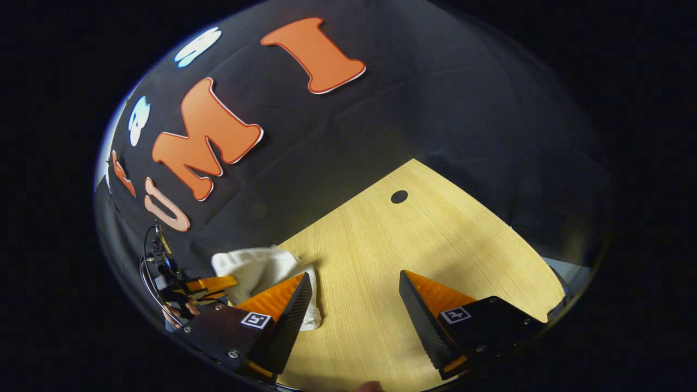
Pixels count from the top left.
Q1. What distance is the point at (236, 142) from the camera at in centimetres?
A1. 36

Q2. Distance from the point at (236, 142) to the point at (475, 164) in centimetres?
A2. 77

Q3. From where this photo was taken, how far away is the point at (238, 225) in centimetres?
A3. 55

